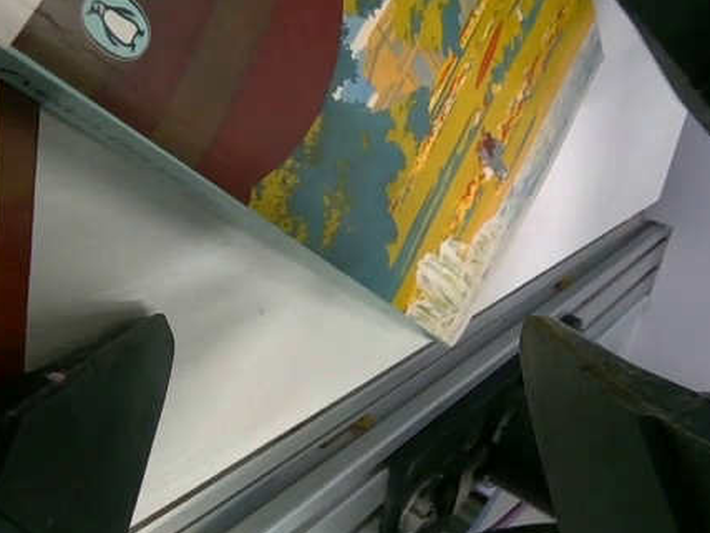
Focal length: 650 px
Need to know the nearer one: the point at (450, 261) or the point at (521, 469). The point at (450, 261).
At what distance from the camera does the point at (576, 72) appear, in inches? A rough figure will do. 9 inches.
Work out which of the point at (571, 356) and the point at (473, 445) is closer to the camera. The point at (571, 356).
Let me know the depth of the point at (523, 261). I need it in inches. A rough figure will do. 12 inches.
